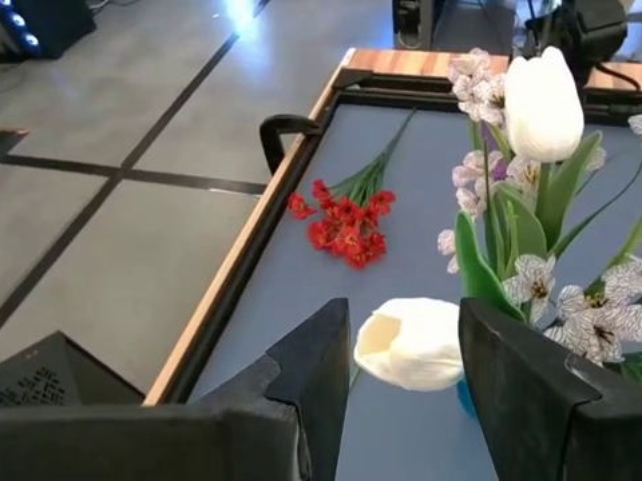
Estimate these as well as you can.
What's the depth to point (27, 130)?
approx. 253 cm
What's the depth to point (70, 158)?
approx. 229 cm
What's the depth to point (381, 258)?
approx. 53 cm
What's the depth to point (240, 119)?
approx. 229 cm
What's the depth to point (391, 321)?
approx. 14 cm
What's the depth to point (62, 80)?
approx. 284 cm
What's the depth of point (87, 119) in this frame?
approx. 251 cm
